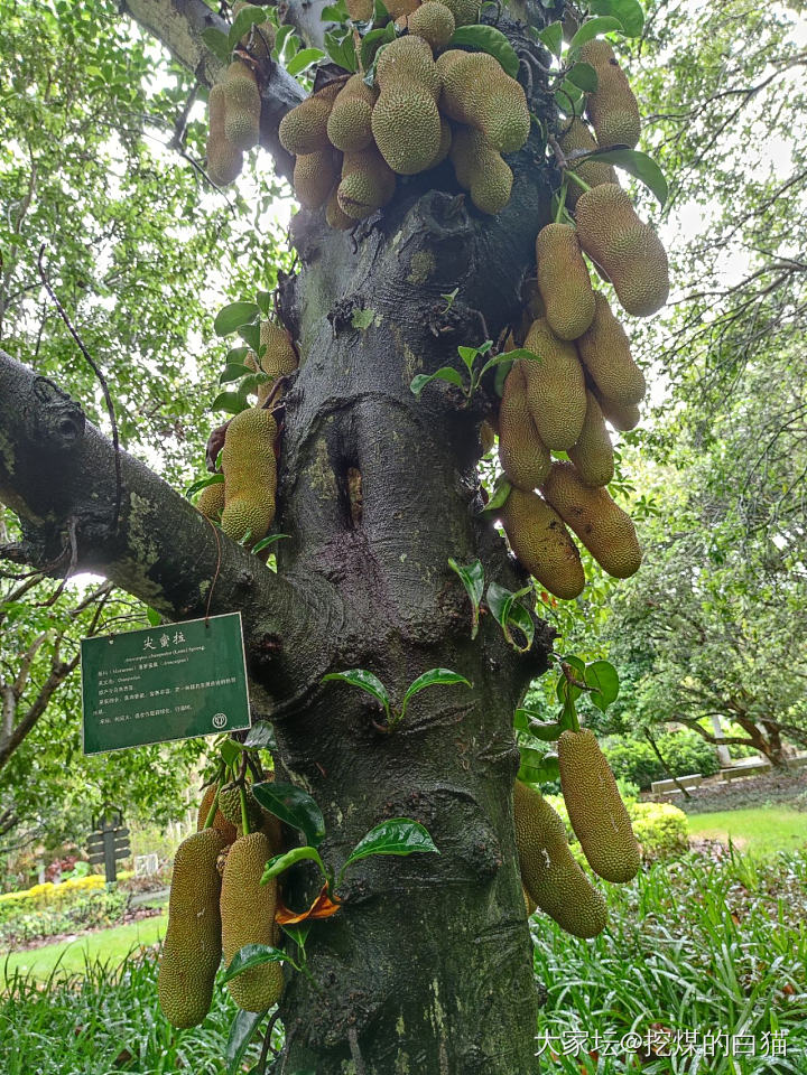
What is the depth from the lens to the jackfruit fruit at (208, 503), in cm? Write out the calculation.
Edges: (213, 483), (213, 520)
Physical span across the view ≈ 5.8 cm
Apparent span = 520 − 483 = 37 px
Focal length ≈ 730 px
Depth = focal length × physical span / apparent span = 730 × 5.8 / 37 = 114.4 cm
